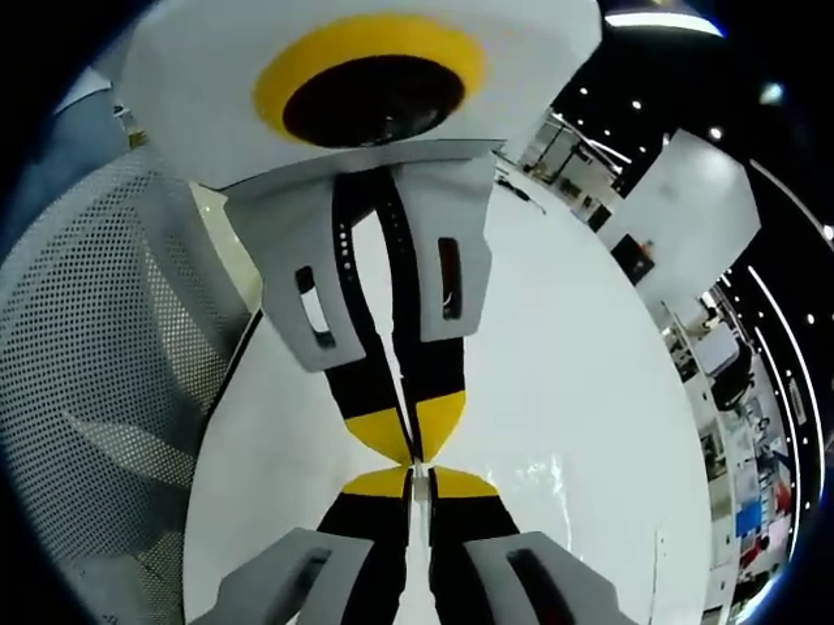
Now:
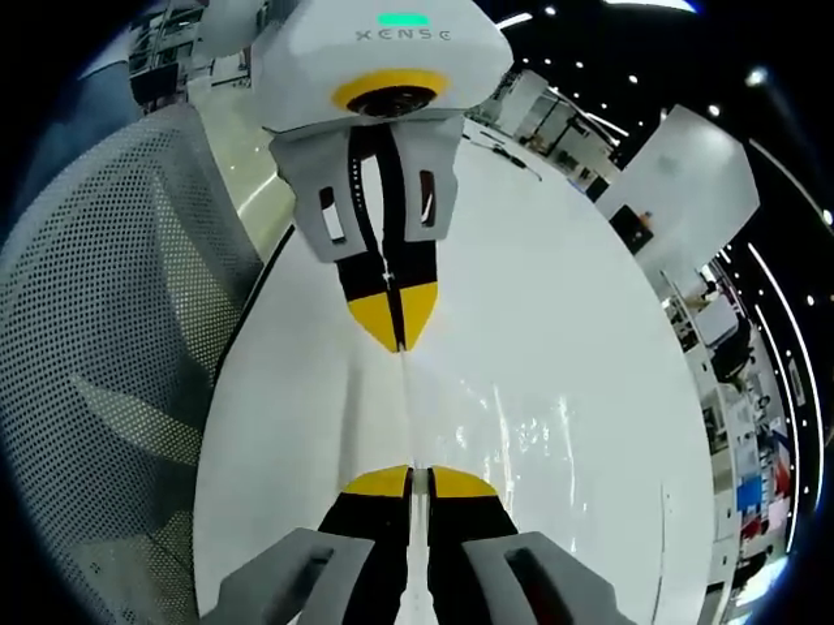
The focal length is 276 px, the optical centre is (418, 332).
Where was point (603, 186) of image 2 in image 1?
[606, 215]
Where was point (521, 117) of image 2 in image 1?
[526, 145]
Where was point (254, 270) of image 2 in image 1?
[242, 321]
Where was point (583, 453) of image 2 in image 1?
[577, 511]
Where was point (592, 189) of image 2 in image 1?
[594, 218]
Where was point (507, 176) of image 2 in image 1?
[511, 209]
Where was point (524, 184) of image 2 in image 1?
[528, 217]
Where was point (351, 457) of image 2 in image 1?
hidden
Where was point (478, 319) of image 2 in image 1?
[476, 379]
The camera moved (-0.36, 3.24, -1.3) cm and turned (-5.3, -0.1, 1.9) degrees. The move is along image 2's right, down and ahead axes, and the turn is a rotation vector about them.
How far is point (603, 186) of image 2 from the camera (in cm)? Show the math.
Same point in image 1: (606, 215)
Lens distortion: too large to triangulate
Depth by eye ≈ 191.8 cm
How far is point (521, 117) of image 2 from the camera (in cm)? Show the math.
Same point in image 1: (526, 145)
Lens distortion: too large to triangulate
Depth by eye ≈ 359.9 cm
